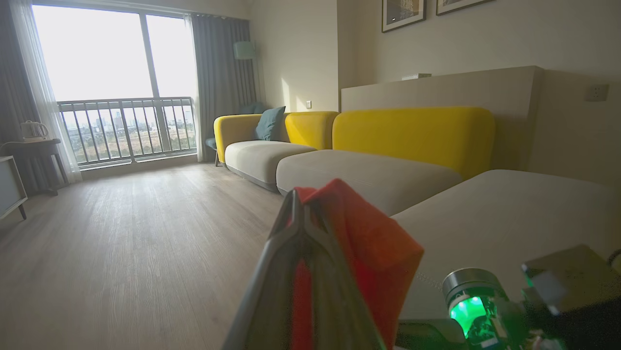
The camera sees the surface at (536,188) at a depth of 0.81 metres.
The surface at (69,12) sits 2.71 metres from the camera.
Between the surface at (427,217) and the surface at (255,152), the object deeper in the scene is the surface at (255,152).
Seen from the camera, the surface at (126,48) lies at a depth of 3.10 metres.
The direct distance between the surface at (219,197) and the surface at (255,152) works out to 0.50 metres.
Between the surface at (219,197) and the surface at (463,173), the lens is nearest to the surface at (463,173).
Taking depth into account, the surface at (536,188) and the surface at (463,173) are 0.50 metres apart.
